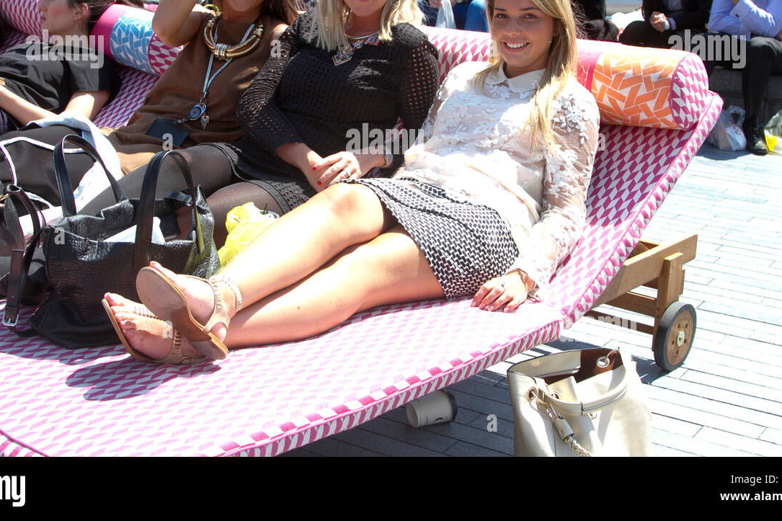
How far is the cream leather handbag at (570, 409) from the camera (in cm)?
239.5
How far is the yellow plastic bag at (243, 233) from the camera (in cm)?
294.7
